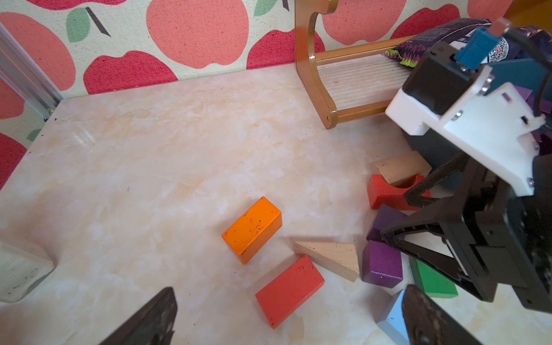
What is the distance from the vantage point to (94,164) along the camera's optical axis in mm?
343

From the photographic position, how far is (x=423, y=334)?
3.11 inches

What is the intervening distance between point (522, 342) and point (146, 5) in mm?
637

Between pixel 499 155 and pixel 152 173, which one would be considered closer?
pixel 499 155

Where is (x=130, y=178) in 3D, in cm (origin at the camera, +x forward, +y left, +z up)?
(32.1, 20.2, -0.7)

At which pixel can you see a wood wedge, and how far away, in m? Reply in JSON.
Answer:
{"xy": [331, 259], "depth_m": 0.206}

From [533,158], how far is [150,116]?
18.39 inches

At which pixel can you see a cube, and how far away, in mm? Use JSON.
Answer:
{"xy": [382, 264], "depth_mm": 197}

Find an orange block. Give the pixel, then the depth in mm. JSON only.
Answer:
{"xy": [252, 229], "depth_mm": 229}

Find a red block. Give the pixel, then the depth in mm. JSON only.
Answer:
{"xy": [288, 289], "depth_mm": 206}

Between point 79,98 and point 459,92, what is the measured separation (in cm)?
59.2

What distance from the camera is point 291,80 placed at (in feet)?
1.420

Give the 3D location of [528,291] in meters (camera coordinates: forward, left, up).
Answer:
(0.111, -0.132, -0.058)

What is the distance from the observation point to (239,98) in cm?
41.2

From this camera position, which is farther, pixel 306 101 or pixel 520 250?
pixel 306 101

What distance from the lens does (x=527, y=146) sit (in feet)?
0.399

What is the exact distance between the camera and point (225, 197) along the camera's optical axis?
11.39 inches

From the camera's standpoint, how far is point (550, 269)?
10.9 cm

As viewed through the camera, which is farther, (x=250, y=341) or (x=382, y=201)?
(x=382, y=201)

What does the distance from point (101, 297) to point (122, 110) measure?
0.303m

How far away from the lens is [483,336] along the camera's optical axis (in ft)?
0.607
